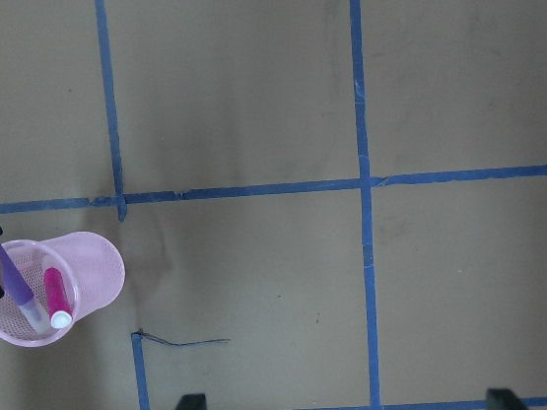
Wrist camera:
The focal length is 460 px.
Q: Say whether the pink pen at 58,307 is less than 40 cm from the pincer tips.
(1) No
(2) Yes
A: 2
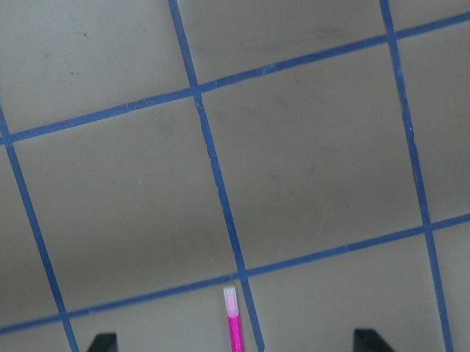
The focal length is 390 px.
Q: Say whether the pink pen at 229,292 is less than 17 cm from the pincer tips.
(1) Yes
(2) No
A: 2
